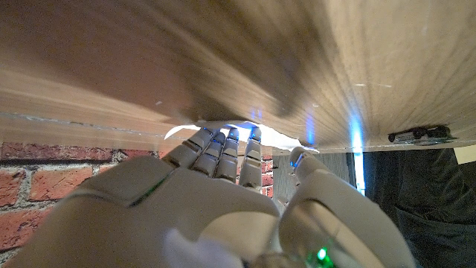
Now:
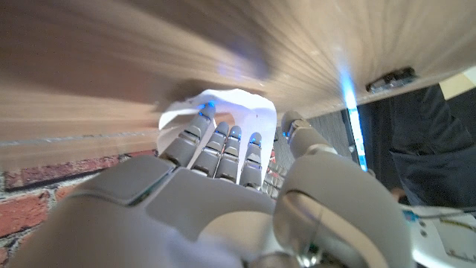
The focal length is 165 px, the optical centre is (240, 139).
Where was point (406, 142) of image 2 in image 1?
[413, 201]
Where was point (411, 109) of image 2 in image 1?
[421, 168]
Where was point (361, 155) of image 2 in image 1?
hidden
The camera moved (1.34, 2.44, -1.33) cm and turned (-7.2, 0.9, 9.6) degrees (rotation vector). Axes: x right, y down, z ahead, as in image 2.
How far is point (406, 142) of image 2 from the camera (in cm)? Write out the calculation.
Same point in image 1: (413, 201)
Lens distortion: small, but non-square pixels can throw off triangulation
Estimated depth: about 105.7 cm
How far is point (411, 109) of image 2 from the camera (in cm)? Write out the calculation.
Same point in image 1: (421, 168)
Lens distortion: small
With the camera's turn undone = (421, 168) rotated by (7.2, -0.9, -9.6) degrees = (415, 117)
Shift in y = 117 - 109 = 8 px, too small to triangulate
Estimated depth: about 100.5 cm
